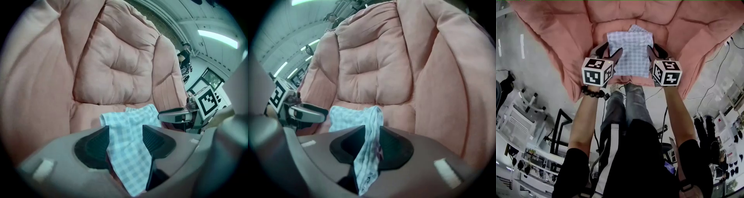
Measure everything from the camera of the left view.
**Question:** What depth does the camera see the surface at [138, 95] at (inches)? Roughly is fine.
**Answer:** 12

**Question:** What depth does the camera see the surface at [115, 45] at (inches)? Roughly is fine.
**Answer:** 9

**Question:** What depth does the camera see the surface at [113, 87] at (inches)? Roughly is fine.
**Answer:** 10

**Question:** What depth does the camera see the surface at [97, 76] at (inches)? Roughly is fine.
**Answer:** 8

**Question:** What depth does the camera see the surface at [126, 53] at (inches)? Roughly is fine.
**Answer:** 10

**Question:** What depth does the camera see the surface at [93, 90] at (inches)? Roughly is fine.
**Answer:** 8

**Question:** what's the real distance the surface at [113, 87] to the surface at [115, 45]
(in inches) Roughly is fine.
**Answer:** 8

